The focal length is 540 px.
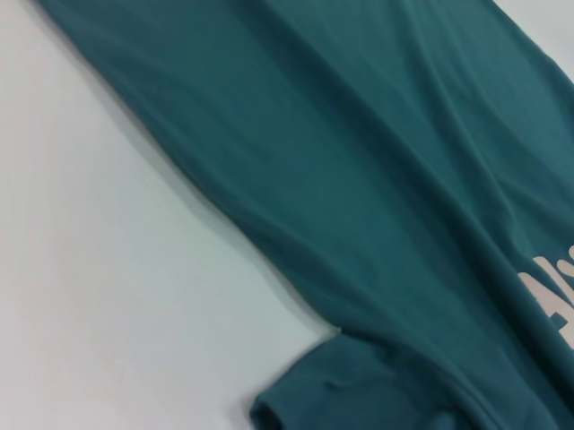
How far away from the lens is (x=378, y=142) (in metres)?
0.382

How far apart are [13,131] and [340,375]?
0.205 m

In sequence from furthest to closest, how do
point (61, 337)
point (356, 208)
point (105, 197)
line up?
point (356, 208), point (105, 197), point (61, 337)

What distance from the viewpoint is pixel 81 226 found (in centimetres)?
26.2

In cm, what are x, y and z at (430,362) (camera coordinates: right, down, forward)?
(7.4, 7.2, 27.3)

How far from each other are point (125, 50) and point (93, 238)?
149mm

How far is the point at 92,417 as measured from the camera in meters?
0.214

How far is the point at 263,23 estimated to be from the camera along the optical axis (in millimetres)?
426

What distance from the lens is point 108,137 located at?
30.3 cm

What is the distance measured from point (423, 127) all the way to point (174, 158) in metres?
0.205

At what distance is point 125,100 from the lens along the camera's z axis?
0.324 metres

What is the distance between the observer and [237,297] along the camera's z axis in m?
0.269

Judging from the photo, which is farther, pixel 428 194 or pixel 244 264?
pixel 428 194

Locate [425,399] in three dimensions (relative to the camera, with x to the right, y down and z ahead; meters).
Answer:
(0.071, 0.089, 0.270)

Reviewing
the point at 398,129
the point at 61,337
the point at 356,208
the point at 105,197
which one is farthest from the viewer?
the point at 398,129

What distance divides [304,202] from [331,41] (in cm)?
17.9

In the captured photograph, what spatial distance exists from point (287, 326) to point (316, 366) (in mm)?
24

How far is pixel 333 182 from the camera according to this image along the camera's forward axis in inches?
13.50

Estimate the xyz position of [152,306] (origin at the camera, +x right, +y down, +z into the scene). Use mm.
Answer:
(-59, 40, 251)

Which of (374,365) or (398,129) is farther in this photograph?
(398,129)

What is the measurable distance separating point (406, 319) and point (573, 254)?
0.167m

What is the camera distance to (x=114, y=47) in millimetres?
350

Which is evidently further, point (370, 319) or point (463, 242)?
point (463, 242)
